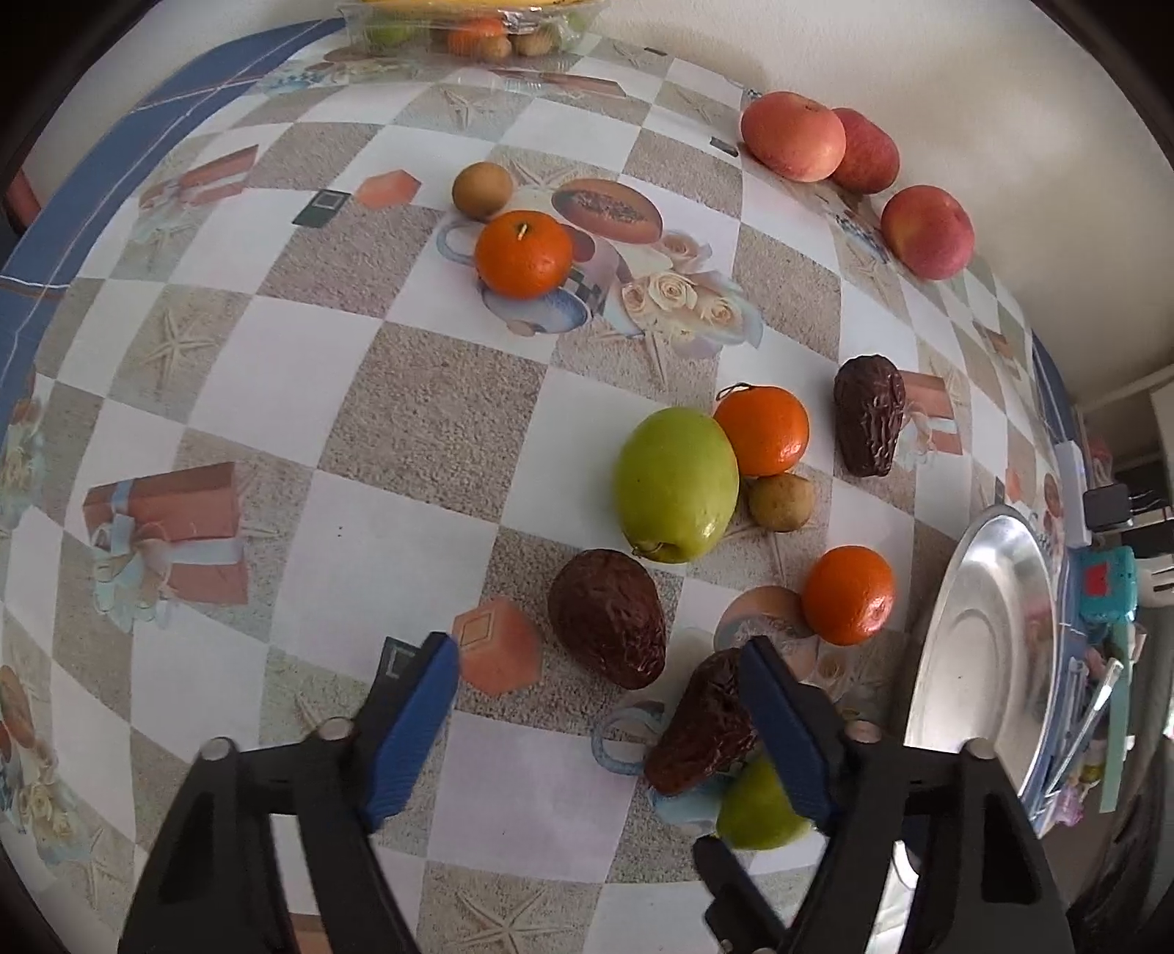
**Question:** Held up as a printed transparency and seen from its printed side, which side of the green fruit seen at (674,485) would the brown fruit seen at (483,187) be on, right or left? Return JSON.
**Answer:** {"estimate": "left"}

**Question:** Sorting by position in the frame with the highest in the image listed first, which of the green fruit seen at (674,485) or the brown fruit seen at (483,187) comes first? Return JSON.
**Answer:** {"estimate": "the brown fruit"}

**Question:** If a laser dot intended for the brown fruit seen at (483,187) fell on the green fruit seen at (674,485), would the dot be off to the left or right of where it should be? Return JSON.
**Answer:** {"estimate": "right"}

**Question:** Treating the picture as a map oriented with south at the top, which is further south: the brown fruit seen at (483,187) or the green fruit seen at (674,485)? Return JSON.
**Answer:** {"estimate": "the brown fruit"}

